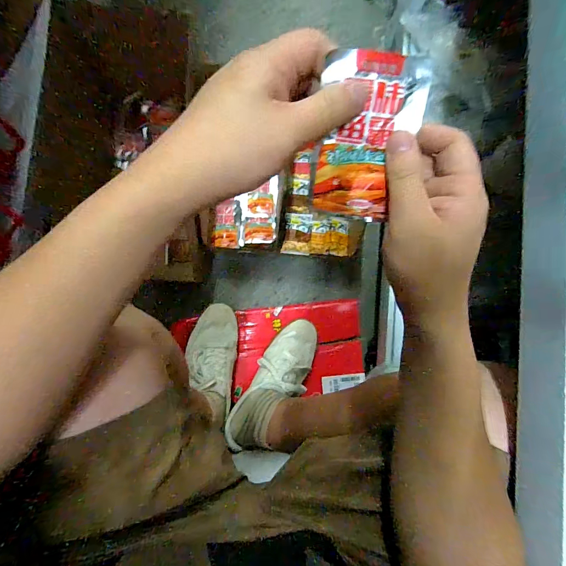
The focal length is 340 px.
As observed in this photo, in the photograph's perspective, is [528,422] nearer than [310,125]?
No

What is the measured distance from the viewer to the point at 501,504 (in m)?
0.275

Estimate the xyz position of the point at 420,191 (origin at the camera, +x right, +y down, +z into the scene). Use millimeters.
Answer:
(89, -59, 217)

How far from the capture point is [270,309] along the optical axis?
703 mm

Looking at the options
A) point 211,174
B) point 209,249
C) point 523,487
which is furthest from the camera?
point 209,249

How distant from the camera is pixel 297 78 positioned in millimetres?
197

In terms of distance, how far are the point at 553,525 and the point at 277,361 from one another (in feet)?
1.427

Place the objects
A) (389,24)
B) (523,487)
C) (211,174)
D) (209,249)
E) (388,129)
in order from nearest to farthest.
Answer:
(211,174), (388,129), (523,487), (209,249), (389,24)

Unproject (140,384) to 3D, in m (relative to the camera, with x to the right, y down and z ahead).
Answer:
(-0.131, 0.093, 0.307)

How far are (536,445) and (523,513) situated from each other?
2.25 inches

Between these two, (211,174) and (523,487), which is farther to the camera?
(523,487)

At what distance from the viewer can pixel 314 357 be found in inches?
27.63

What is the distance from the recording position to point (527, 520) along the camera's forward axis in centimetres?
27.1

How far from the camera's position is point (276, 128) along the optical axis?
194 mm

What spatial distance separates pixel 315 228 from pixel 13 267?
21.94 inches

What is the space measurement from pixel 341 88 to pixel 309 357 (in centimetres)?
53.7

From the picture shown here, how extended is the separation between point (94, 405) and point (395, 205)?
273 mm

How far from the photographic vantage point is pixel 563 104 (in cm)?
27.4

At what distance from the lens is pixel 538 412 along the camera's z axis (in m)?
0.276

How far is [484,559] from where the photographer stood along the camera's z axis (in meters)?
0.260

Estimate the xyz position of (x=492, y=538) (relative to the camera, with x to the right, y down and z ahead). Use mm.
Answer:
(165, 202, 265)

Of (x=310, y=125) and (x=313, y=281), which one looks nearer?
(x=310, y=125)

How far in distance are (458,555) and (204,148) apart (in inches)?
14.04
